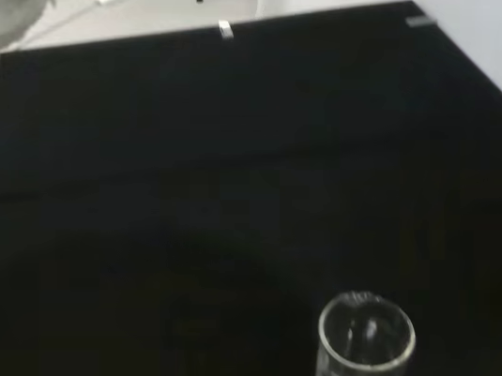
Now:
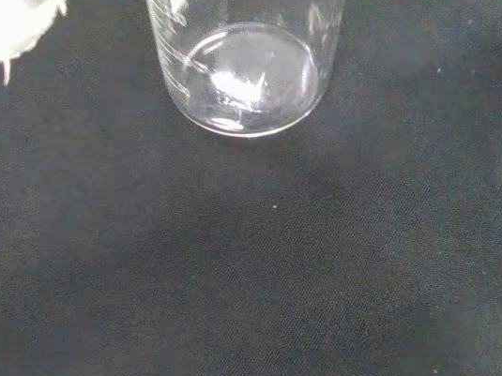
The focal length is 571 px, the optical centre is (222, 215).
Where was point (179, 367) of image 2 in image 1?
out of view
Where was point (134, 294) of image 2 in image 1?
out of view
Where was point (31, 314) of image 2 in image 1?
out of view
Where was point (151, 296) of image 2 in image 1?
out of view
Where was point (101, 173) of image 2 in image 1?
out of view
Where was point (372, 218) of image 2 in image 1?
out of view
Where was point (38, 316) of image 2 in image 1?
out of view
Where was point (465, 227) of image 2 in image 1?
out of view
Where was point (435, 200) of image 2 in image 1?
out of view
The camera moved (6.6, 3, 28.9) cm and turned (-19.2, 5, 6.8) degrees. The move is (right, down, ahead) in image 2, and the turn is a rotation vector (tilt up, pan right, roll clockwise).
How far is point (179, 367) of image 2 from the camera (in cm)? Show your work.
Match in image 1: out of view, so can't triangulate
Depth ~ 18.6 cm
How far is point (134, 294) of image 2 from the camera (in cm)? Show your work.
Match in image 1: out of view, so can't triangulate
Depth ~ 19.7 cm
